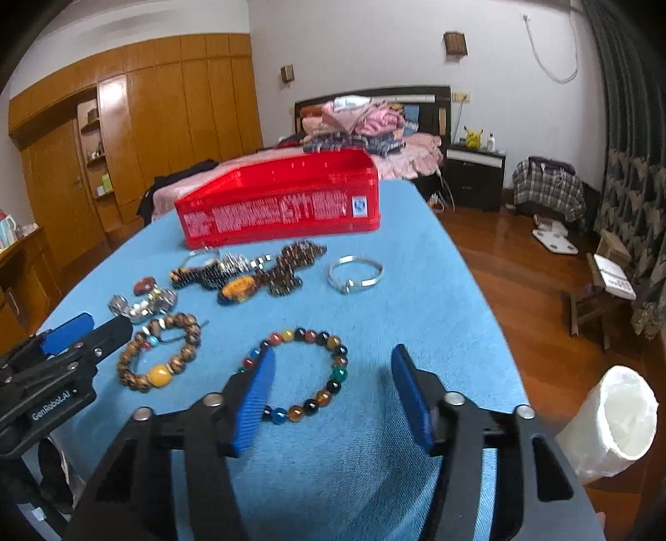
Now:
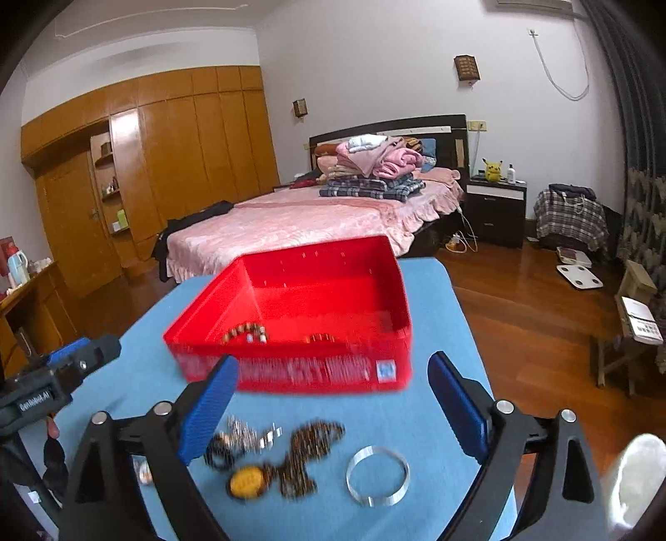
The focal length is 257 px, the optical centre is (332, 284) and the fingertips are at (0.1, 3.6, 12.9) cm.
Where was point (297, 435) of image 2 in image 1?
[286, 249]
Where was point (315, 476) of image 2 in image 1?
[301, 276]
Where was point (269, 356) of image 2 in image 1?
[267, 196]
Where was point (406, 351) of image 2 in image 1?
[374, 190]
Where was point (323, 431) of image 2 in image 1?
[308, 245]
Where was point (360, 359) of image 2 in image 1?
[339, 195]
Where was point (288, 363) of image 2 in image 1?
[281, 202]
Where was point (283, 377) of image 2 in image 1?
[277, 215]
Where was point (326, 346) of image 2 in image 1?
[312, 181]
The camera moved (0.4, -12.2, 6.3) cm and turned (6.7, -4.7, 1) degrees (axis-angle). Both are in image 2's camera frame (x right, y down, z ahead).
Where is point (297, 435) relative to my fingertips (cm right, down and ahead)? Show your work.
Match in image 1: (286, 249)
Lens distortion: too large to triangulate
Estimated depth ≈ 17.6 cm
Right of the camera ≈ -2.8 cm
Down from the camera ≈ 12.0 cm
From the fingertips = (right, down, depth) − fingertips = (-2.8, 12.0, 17.6) − (0.1, 3.6, 12.9) = (-2.9, 8.4, 4.7) cm
Between the fingers? no
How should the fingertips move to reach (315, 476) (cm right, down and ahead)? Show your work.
Match in image 1: (301, 276)
Lens distortion: too large to triangulate
Estimated depth ≈ 15.0 cm
Right of the camera ≈ -1.3 cm
Down from the camera ≈ 14.2 cm
From the fingertips = (right, down, depth) − fingertips = (-1.3, 14.2, 15.0) − (0.1, 3.6, 12.9) = (-1.4, 10.6, 2.1) cm
Between the fingers? no
